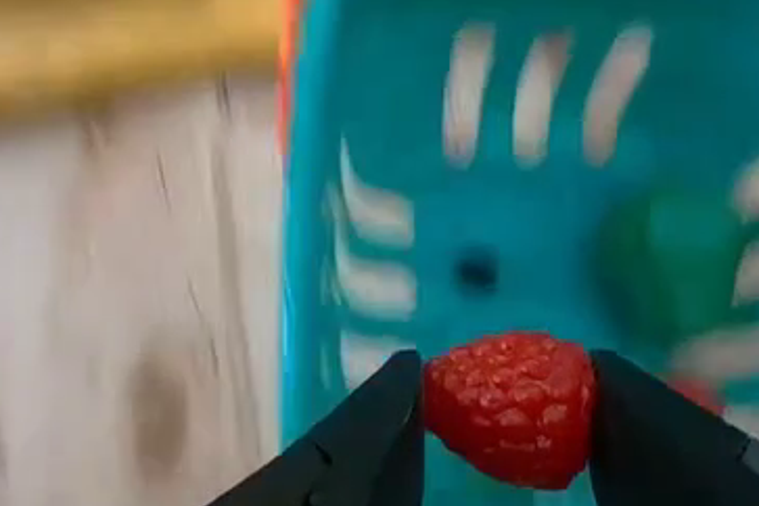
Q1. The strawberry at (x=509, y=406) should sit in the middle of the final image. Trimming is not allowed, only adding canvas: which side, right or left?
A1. Right

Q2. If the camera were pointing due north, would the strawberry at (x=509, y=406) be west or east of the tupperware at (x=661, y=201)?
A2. West

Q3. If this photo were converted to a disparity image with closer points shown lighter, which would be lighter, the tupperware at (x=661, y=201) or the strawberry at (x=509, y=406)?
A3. The strawberry

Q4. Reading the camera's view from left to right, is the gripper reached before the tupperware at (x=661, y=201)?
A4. Yes

